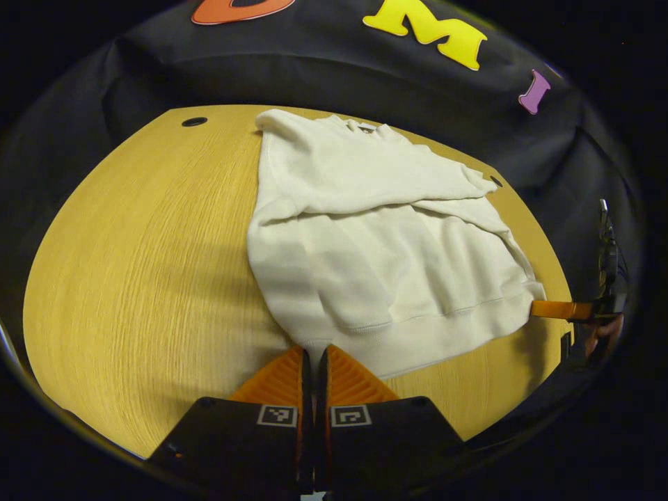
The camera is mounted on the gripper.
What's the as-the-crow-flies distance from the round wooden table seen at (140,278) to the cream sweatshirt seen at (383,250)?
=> approx. 223 millimeters
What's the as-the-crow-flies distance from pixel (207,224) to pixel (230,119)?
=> approx. 311 millimeters
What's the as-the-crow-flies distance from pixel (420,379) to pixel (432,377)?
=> approx. 13 millimeters
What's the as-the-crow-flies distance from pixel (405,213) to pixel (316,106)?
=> approx. 447 millimeters
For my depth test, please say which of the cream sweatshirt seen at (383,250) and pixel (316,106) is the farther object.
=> pixel (316,106)
